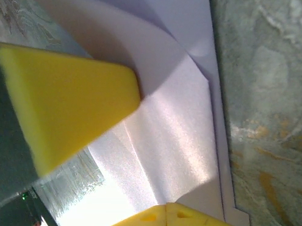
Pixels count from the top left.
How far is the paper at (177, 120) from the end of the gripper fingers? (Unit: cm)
It's 4.2 cm.
